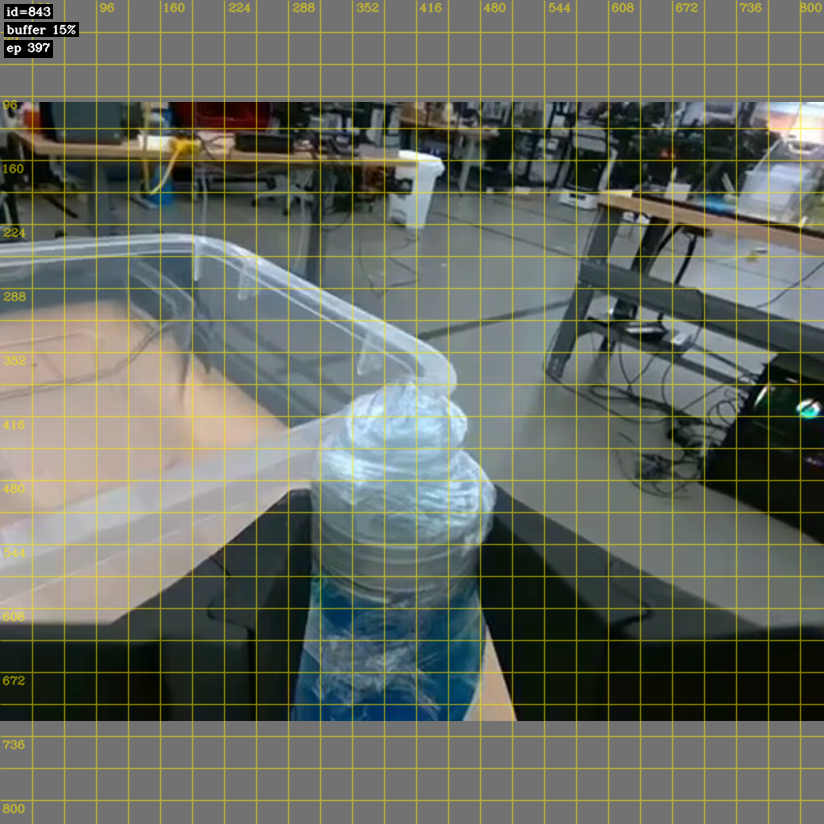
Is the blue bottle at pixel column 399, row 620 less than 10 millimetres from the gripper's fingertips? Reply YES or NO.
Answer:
NO
